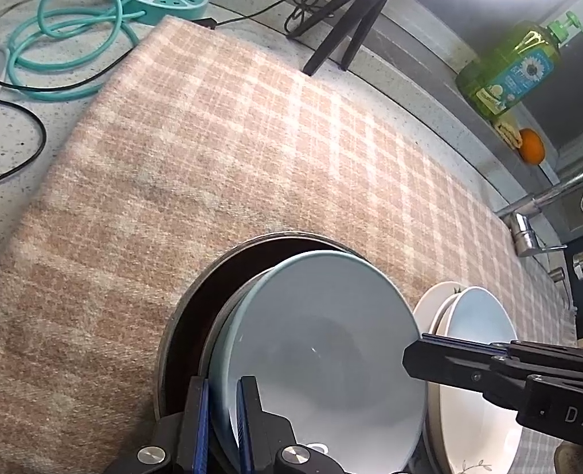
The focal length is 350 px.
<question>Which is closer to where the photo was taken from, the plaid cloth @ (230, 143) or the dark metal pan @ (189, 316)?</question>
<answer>The dark metal pan is nearer the lens.</answer>
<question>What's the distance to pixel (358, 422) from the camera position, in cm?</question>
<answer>Roughly 16 centimetres from the viewpoint.</answer>
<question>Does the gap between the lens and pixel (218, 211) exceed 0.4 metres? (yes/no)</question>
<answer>No</answer>
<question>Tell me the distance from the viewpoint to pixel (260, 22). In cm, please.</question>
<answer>Pixel (260, 22) sits about 46 centimetres away.</answer>
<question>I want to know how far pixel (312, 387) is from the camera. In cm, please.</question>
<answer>Estimated at 16 centimetres.</answer>
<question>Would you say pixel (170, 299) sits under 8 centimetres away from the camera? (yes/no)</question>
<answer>No</answer>
